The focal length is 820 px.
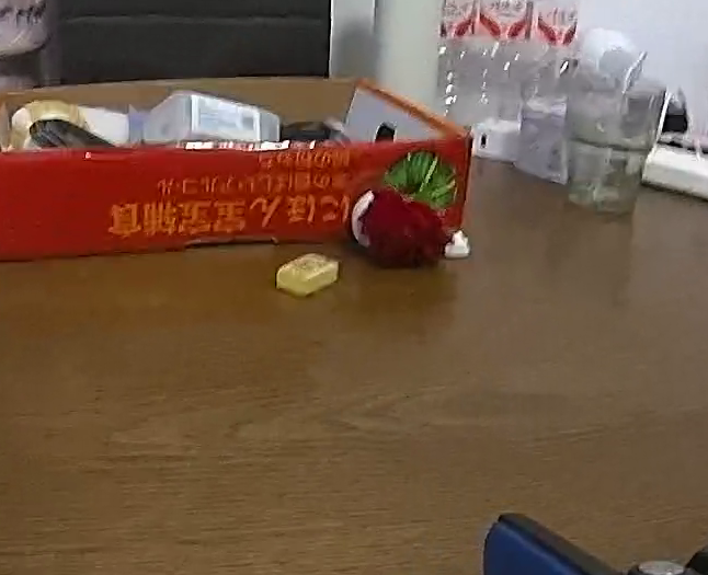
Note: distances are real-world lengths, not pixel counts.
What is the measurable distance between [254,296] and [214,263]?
0.056m

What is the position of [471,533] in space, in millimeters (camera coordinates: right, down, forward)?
(45, 90, 292)

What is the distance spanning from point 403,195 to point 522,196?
22.9 cm

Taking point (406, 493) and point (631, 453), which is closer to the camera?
point (406, 493)

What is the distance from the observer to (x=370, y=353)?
0.413 metres

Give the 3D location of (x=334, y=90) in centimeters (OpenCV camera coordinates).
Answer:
(-1.5, -18.1, 73.9)

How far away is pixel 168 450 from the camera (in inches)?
12.68

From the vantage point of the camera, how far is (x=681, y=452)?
0.349 m

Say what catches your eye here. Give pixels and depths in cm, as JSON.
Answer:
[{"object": "red flower-like ornament", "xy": [400, 228], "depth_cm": 49.6}, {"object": "small yellow block", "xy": [307, 274], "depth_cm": 47.2}]

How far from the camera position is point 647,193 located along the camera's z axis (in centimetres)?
74.7

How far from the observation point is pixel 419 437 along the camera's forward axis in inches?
13.65

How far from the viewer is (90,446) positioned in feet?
1.046

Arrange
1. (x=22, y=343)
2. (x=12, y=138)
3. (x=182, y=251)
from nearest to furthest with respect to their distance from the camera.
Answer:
(x=22, y=343) → (x=182, y=251) → (x=12, y=138)

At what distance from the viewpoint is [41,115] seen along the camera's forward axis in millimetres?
593

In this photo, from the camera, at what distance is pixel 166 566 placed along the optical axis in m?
0.260

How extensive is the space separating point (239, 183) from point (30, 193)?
13.0 cm

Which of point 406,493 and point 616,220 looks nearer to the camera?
point 406,493
